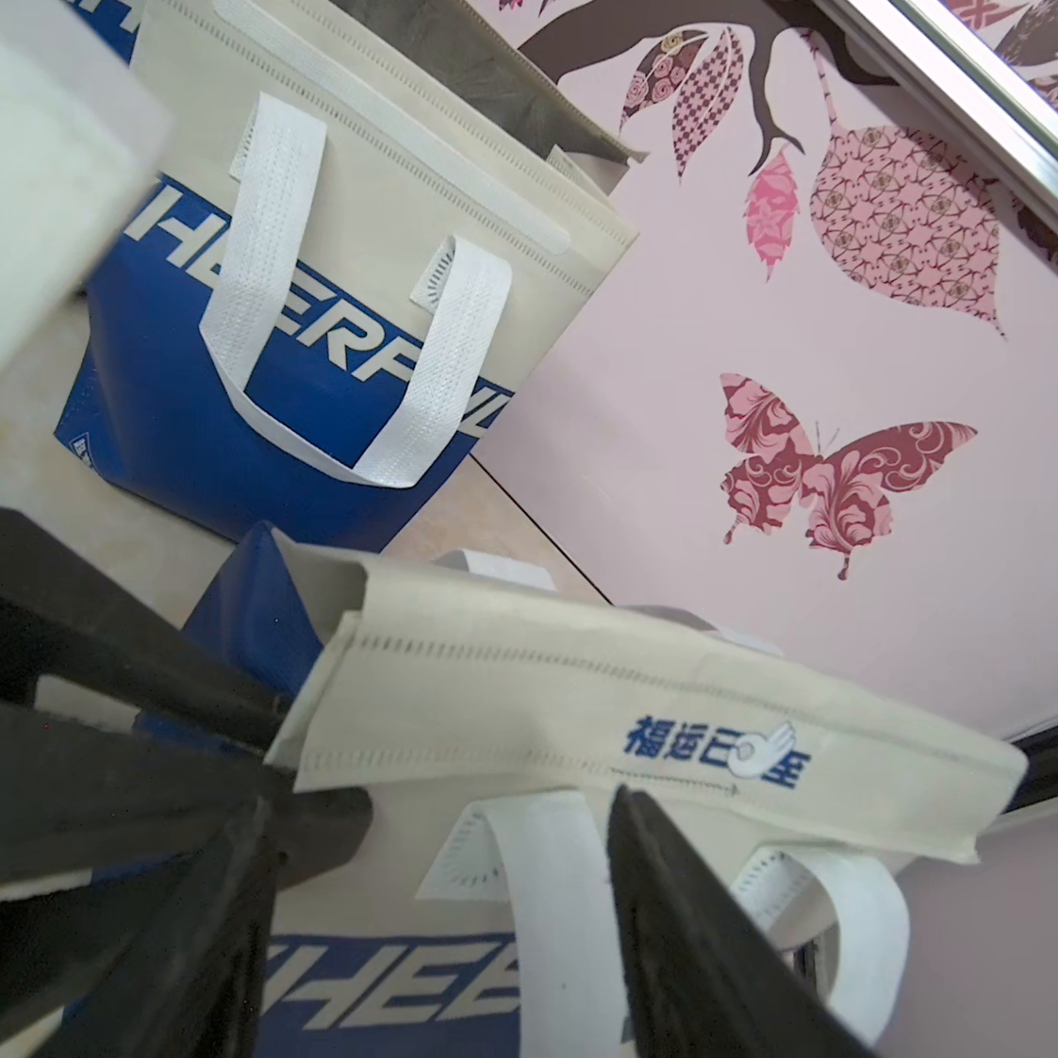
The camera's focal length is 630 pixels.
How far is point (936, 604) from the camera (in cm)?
52.0
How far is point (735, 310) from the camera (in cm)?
51.0
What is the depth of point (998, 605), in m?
0.501
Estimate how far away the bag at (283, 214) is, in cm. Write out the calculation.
Actual size ~ 24.7 cm
Endpoints: (145, 497), (373, 33)
Size in the image = sqrt((373 - 145)**2 + (497 - 33)**2) = 517 px
Depth = focal length * actual size / size in the image = 630 * 24.7 / 517 = 30.1 cm
